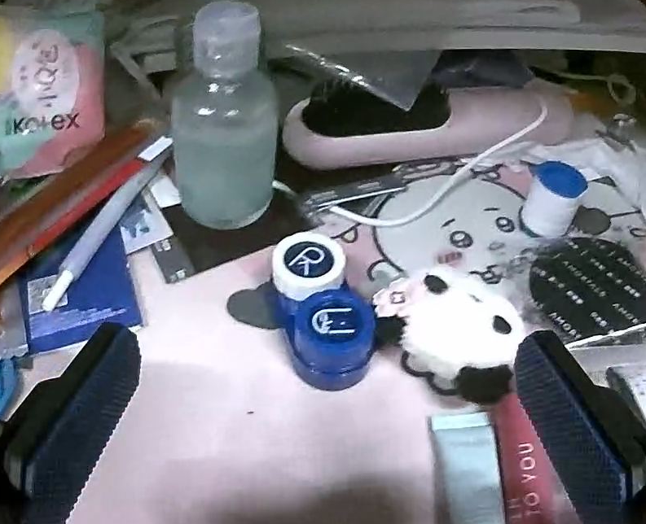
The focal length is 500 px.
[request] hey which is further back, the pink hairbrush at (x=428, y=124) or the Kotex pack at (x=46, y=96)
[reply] The pink hairbrush is the more distant one.
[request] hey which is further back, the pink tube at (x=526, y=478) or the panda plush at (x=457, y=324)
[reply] The panda plush is the more distant one.
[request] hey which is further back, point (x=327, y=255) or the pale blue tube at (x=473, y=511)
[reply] Point (x=327, y=255) is the more distant one.
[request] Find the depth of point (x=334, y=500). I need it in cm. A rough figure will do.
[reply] The depth is 16 centimetres.
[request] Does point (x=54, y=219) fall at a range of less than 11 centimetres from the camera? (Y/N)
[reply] N
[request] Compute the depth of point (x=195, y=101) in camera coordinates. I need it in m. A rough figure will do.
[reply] Approximately 0.20 metres.
